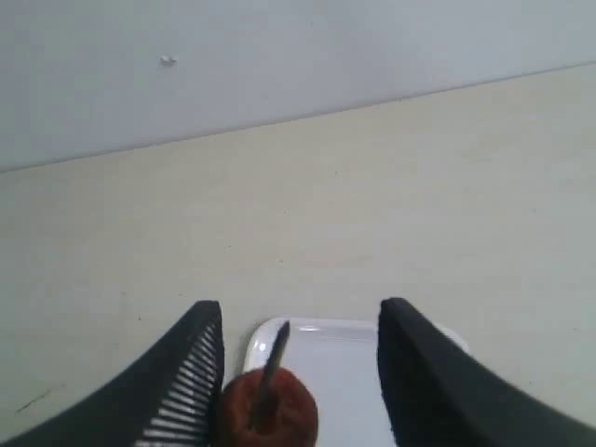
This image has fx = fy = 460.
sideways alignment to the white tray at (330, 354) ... 3 centimetres to the right
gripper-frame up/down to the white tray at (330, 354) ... 19 centimetres down
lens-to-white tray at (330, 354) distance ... 40 centimetres
